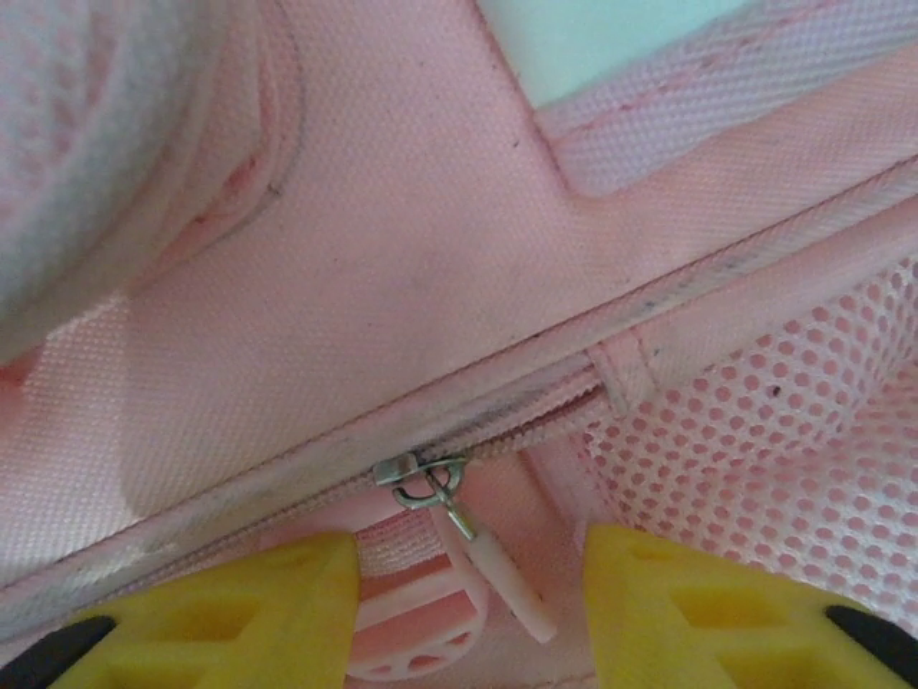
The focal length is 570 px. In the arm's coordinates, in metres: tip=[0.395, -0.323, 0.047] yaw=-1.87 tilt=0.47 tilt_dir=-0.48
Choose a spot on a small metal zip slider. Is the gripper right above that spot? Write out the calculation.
Small metal zip slider: at (416, 477)
Going straight down, the gripper lands at: (470, 550)
Offset right in the picture ≈ -0.009 m
Offset up in the picture ≈ 0.015 m
Picture right, in the arm's axes = (cos(yaw), sin(yaw)) = (cos(-1.87), sin(-1.87)) = (-0.295, -0.956)
Picture up, in the arm's axes = (-sin(yaw), cos(yaw)) = (0.956, -0.295)
Move = offset right · picture right + offset up · picture up = -0.009 · (-0.295, -0.956) + 0.015 · (0.956, -0.295) = (0.017, 0.004) m
New position = tip + move = (0.395, -0.323) + (0.017, 0.004) = (0.412, -0.319) m
Distance to move = √(0.017² + 0.004²) = 0.017 m
Lined up (within 0.02 m)? 0.017 < 0.02, so yes
